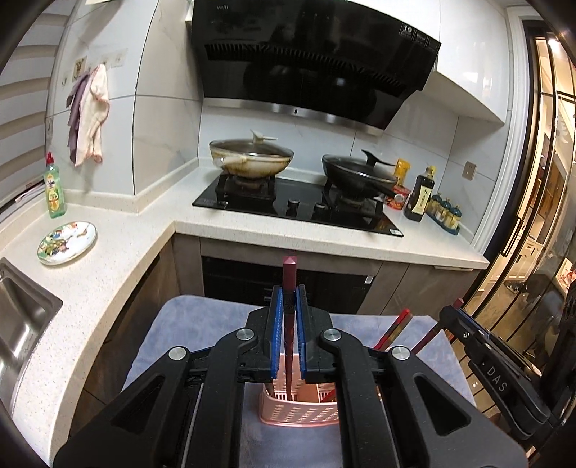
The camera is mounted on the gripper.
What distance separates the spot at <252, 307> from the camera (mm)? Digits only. 461
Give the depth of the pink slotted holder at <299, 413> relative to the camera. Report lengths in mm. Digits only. 207
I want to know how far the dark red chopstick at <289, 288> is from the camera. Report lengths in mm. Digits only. 114
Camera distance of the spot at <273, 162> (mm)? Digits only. 709
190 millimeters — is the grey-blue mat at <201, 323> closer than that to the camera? no
